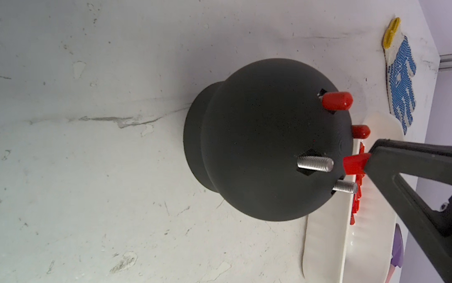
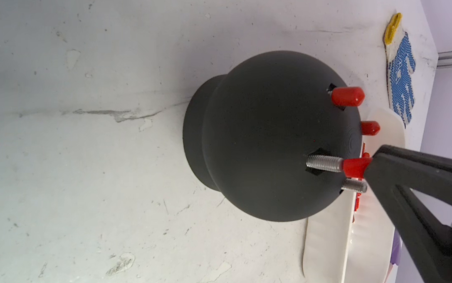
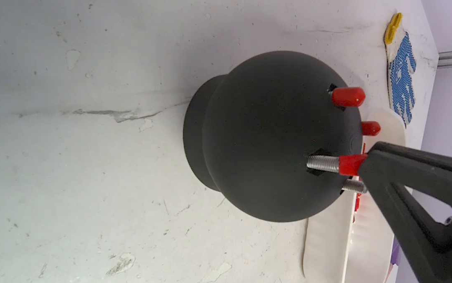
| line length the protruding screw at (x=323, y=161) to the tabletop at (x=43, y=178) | 161 millimeters |
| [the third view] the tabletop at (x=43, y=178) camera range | 177 millimeters |
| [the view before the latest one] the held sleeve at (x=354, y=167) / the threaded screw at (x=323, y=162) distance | 17 millimeters |
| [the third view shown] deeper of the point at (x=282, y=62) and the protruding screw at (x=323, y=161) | The point at (x=282, y=62) |
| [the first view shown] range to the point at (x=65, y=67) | 192 millimeters |
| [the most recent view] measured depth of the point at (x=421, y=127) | 663 millimeters |
